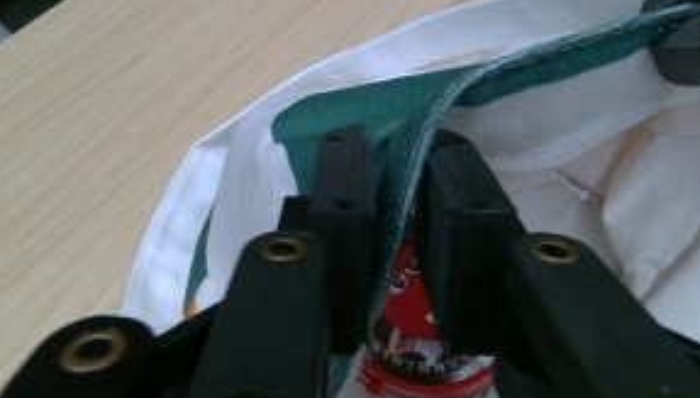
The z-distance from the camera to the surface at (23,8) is 144.1 centimeters.
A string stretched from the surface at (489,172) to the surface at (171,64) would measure 32.8 centimeters.
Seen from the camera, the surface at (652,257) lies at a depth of 24.3 centimeters.
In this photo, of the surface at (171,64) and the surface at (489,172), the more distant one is the surface at (171,64).
